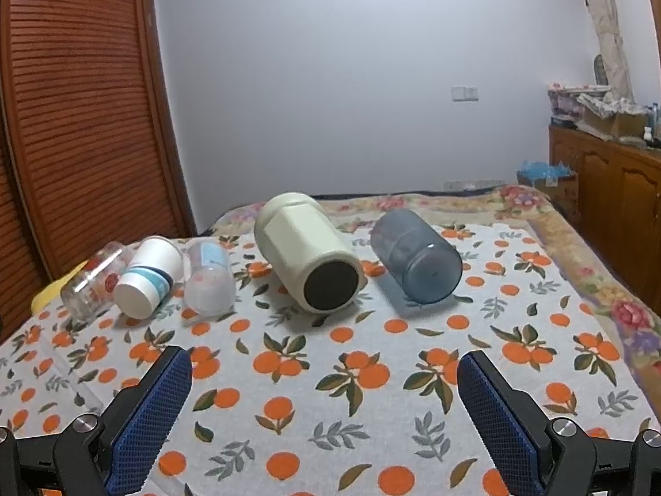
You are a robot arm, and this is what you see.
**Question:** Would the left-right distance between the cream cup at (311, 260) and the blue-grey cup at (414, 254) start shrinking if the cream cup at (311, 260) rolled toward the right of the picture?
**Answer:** yes

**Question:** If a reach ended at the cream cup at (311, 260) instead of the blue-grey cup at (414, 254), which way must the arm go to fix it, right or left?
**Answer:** right

